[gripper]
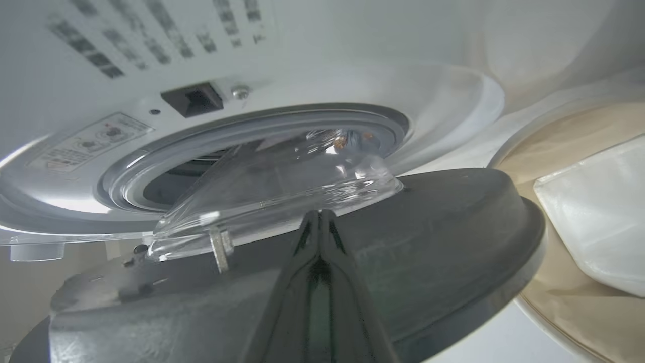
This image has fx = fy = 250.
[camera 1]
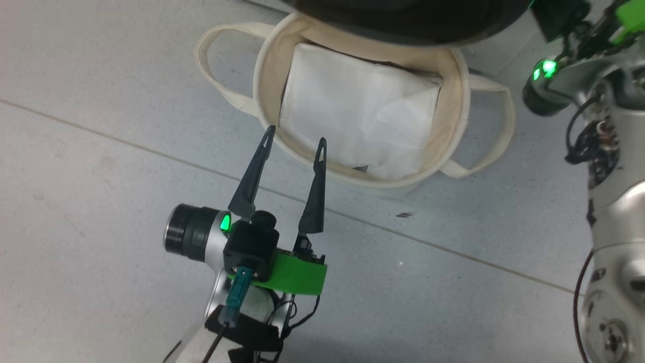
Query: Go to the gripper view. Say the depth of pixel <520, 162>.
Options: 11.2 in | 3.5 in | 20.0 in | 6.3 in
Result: 11.2 in
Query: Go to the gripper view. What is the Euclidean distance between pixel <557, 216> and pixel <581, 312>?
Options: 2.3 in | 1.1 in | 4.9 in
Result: 4.9 in
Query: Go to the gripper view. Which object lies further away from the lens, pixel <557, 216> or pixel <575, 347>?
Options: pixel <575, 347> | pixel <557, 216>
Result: pixel <557, 216>
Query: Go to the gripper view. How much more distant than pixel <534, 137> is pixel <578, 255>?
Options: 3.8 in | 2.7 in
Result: 2.7 in
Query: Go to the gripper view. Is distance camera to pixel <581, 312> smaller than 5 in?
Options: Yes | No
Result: No
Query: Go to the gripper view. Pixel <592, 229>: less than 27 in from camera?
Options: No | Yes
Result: Yes
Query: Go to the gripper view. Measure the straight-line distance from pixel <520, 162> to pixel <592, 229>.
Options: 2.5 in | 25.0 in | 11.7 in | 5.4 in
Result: 5.4 in
